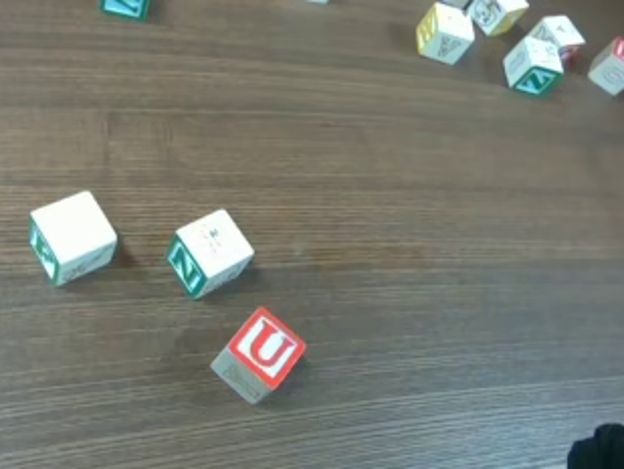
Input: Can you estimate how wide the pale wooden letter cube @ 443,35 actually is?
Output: approximately 1.5 inches
